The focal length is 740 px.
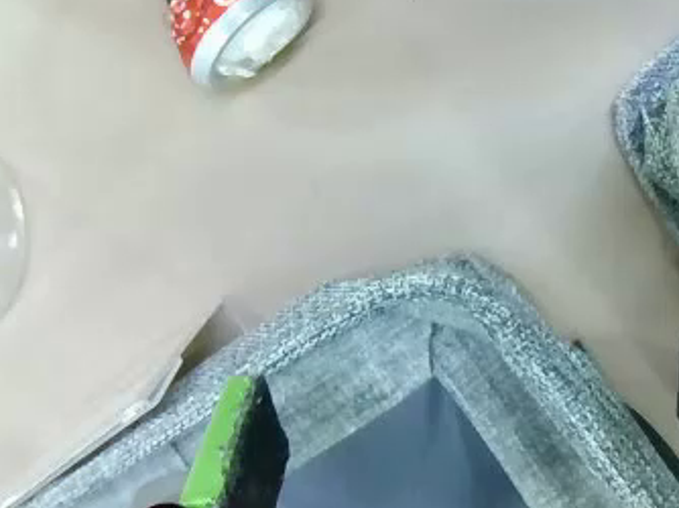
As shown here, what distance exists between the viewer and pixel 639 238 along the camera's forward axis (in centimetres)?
23.0

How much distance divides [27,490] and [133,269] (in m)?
0.119

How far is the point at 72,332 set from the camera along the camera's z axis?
0.295 meters

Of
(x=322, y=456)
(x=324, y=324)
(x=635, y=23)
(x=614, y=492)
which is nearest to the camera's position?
(x=614, y=492)

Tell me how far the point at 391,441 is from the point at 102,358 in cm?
12.2

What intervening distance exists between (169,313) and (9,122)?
0.385 ft

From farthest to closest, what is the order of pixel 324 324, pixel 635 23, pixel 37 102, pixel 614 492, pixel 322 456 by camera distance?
pixel 37 102 → pixel 322 456 → pixel 635 23 → pixel 324 324 → pixel 614 492

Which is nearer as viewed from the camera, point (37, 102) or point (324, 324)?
point (324, 324)

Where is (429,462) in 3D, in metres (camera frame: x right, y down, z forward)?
(0.030, 0.073, 0.249)

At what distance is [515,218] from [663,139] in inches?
2.41

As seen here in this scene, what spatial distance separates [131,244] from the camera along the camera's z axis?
0.938 feet

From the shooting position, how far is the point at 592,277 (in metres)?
0.234

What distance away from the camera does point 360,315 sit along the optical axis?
187 millimetres

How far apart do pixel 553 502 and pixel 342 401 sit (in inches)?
3.17

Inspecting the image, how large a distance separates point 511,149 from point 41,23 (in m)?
0.211

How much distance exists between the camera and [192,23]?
0.752 ft

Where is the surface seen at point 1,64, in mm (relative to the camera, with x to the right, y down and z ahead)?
(-158, -82, 308)

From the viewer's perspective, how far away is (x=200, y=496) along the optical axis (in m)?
0.114

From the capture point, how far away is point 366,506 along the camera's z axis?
0.257 metres

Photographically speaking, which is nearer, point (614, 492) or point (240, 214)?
point (614, 492)

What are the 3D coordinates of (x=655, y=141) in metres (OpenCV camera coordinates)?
(0.097, -0.034, 0.211)

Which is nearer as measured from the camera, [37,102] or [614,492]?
[614,492]

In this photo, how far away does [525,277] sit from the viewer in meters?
0.241
